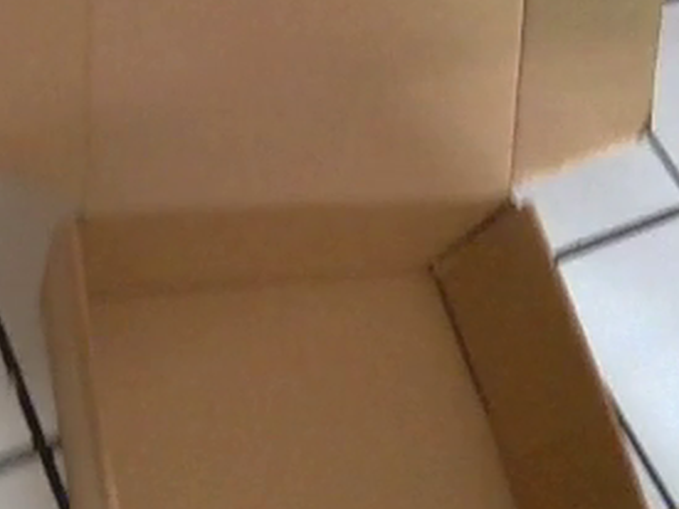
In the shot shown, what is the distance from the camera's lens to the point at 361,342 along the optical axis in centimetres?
33.8

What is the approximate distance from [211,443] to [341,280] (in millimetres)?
78

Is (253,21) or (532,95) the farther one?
(532,95)

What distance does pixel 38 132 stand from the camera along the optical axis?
0.801ft

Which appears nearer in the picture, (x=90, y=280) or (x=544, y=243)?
(x=90, y=280)

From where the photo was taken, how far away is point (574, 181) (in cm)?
41.8

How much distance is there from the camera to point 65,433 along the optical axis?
0.878ft

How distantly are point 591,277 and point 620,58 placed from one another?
0.100m

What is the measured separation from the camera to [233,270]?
31.6 cm

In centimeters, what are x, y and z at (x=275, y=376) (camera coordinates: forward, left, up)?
(31.8, 2.1, -3.9)

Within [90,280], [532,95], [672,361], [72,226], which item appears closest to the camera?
[72,226]

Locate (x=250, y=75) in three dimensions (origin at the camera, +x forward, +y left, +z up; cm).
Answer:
(27.3, 2.5, 5.1)

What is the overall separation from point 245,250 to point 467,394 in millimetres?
97

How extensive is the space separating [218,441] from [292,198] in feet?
0.256

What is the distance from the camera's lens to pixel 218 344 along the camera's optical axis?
314 mm

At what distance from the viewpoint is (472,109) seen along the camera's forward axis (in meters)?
0.312

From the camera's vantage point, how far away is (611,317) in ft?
1.291

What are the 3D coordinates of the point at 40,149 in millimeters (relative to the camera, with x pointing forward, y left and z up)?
(245, 77, 27)

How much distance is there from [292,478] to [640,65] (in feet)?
0.572

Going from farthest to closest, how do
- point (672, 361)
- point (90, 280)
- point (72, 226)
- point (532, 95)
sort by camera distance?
point (672, 361)
point (532, 95)
point (90, 280)
point (72, 226)

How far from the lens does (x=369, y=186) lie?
0.301 m

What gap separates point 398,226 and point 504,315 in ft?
0.157
